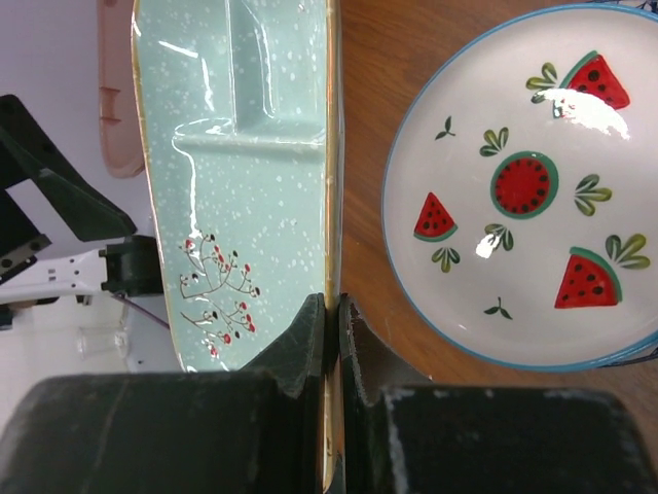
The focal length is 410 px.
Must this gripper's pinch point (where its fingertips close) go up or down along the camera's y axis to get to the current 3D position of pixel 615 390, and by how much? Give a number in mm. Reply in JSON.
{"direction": "down", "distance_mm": 67}

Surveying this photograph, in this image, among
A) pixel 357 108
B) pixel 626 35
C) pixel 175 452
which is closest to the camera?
pixel 175 452

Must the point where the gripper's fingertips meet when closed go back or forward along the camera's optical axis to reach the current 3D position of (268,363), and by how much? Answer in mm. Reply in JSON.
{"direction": "back", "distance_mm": 66}

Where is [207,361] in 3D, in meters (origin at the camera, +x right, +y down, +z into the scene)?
(-0.075, 0.062, 0.232)

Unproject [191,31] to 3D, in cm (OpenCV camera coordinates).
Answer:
(-6.2, -9.4, 17.0)

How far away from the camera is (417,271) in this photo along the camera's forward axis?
0.977ft

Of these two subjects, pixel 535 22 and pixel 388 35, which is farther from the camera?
pixel 388 35

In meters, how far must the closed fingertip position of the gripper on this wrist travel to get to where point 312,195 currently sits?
0.043

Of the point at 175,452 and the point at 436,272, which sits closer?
the point at 175,452

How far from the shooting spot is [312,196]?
0.160 metres

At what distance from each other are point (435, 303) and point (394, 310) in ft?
0.323

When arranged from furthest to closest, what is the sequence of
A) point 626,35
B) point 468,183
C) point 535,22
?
1. point 468,183
2. point 535,22
3. point 626,35

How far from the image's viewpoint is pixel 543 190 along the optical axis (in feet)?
0.775

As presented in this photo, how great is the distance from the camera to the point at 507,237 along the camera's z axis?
25.3 centimetres

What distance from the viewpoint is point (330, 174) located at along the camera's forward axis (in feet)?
0.420

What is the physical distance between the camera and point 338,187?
0.132 metres

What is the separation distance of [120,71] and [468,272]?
1.920 ft

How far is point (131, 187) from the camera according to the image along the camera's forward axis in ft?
2.706

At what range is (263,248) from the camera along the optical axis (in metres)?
0.188

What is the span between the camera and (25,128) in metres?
0.252

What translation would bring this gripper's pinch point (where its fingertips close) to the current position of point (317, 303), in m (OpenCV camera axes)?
(-0.005, -0.002, -0.020)

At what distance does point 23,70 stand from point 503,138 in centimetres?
73.0

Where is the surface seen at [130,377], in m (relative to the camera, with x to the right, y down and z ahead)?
(-0.018, 0.011, 0.034)

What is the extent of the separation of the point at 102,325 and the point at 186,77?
3.560 feet

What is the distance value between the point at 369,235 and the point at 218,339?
0.212 meters

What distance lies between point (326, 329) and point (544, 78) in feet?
0.702

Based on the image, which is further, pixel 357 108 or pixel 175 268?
pixel 357 108
